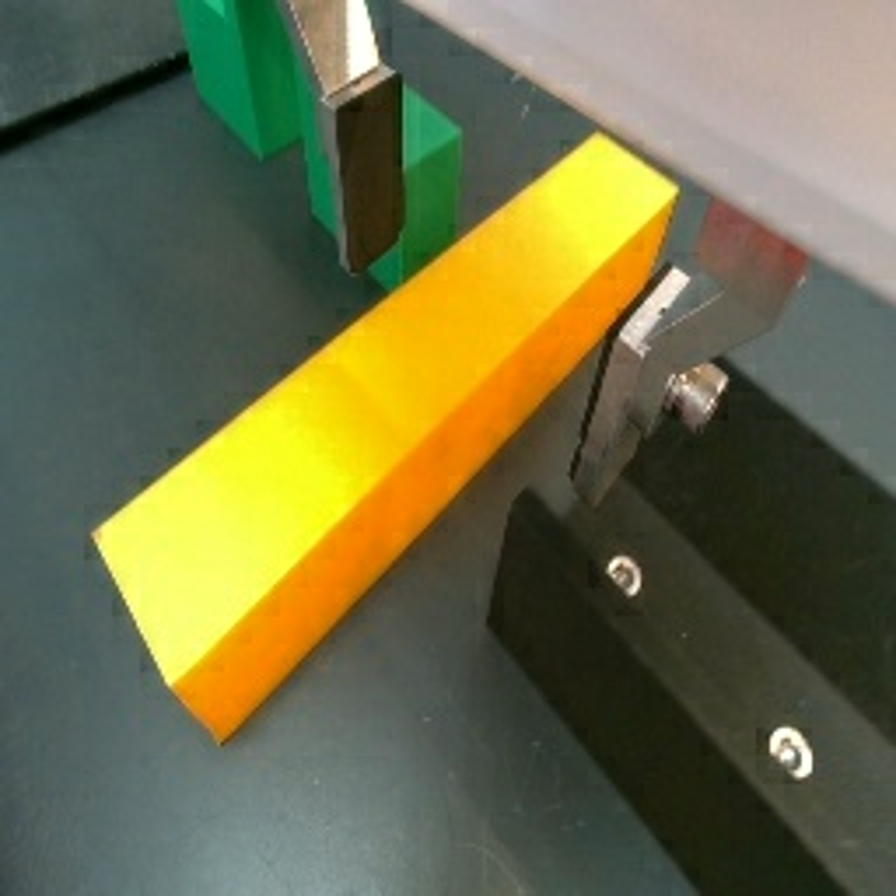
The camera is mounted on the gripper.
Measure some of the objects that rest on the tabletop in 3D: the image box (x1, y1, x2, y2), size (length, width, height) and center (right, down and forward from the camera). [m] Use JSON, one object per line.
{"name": "yellow rectangular block", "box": [94, 136, 676, 742], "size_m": [0.196, 0.041, 0.037], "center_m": [0.000, -0.015, 0.176]}

